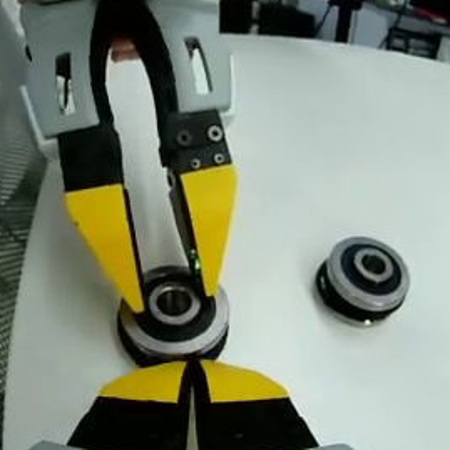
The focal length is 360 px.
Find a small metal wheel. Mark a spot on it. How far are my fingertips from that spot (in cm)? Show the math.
Where the fingertips would meet: pixel (203, 347), depth: about 12.5 cm
Small metal wheel: pixel (183, 325), depth: about 11.9 cm
Ahead = object depth - fingertip depth = 11.9 - 12.5 = -0.6 cm
Right of the fingertips: about -0.8 cm
Down from the fingertips: about -1.2 cm
Total distance = sqrt(ahead^2 + right^2 + down^2) = sqrt((-0.6)^2 + (-0.8)^2 + (-1.2)^2) = 1.6 cm
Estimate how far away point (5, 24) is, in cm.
24.5
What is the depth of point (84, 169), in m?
0.12
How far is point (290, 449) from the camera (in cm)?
6.0
